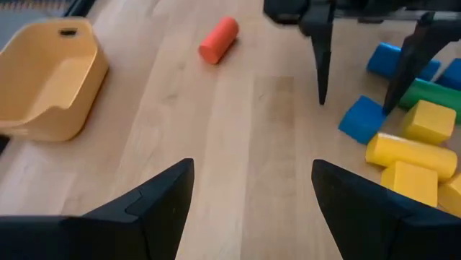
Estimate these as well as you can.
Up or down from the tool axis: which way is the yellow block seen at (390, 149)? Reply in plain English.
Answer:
To aim directly at the yellow block seen at (390, 149), the end effector must shift, in its own frame, down.
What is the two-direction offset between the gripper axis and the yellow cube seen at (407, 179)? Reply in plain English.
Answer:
You point straight at the yellow cube seen at (407, 179) after moving 129 mm right and 43 mm down.
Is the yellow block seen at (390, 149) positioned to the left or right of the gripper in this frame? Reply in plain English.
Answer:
To grasp the yellow block seen at (390, 149), the jaws have to slide right.
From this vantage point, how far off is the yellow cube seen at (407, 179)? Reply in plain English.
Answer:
The camera sees the yellow cube seen at (407, 179) at a depth of 184 mm.
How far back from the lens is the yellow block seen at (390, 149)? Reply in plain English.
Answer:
The scene depth at the yellow block seen at (390, 149) is 202 mm.
